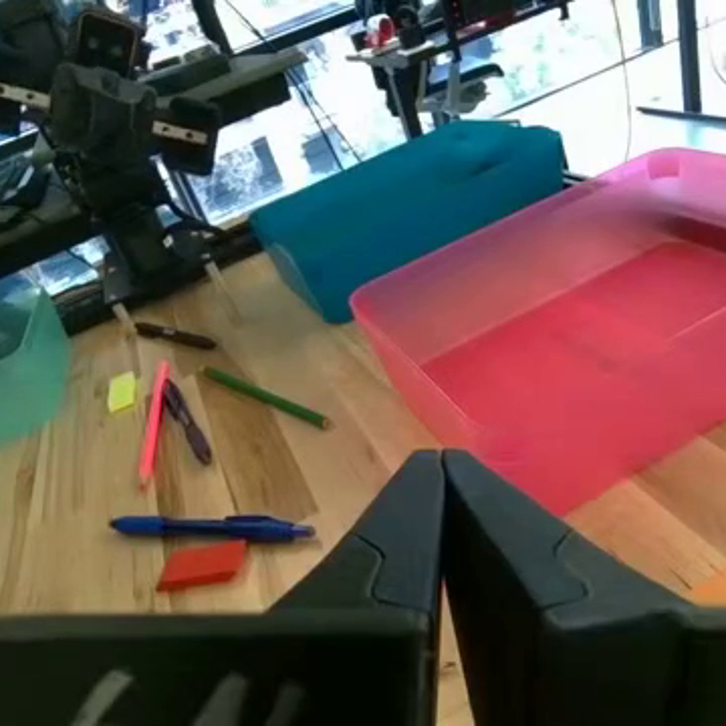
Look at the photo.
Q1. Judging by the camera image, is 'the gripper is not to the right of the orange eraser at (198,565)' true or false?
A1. false

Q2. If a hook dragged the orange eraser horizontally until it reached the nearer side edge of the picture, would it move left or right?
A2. left

